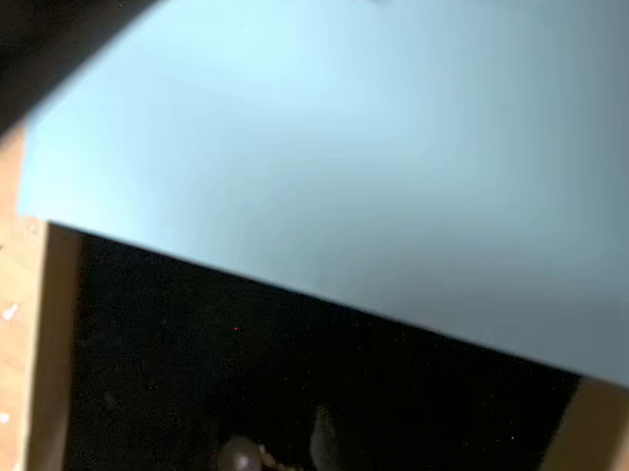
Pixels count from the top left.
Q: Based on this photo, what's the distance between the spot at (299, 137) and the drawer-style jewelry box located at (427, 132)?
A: 0.016 m
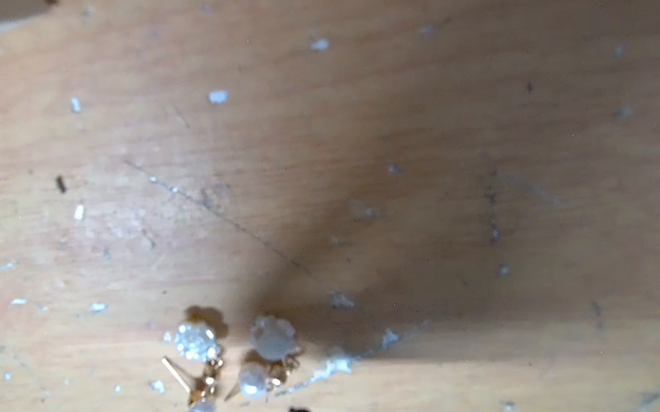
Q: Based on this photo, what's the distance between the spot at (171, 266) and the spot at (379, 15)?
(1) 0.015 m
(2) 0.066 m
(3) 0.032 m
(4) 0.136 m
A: (2)
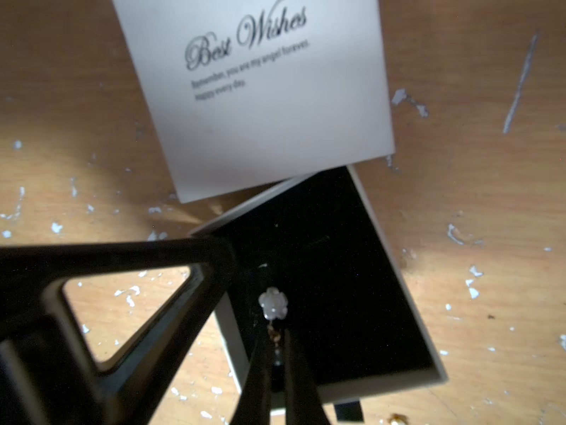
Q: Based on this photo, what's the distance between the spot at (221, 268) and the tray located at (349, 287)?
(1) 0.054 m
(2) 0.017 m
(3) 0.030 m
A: (1)
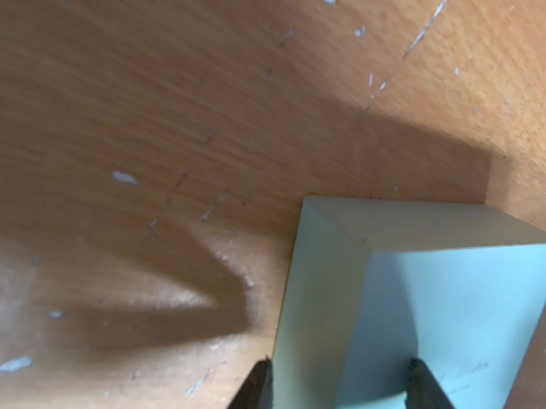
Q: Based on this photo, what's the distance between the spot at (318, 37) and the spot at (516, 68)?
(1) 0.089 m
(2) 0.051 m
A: (1)
